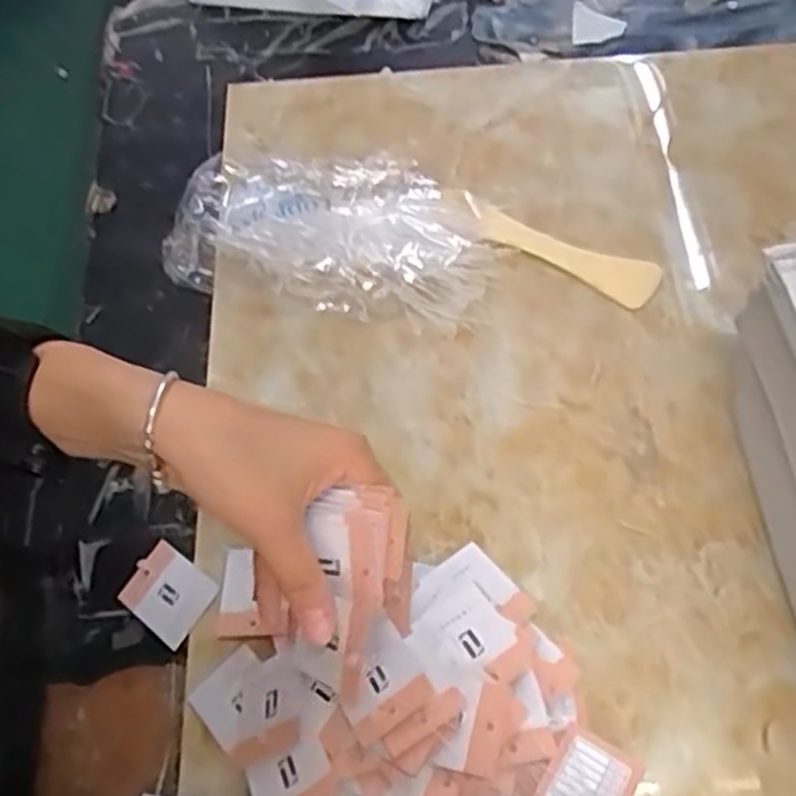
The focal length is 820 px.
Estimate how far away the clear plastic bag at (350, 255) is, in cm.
51.2
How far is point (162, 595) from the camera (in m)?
0.437
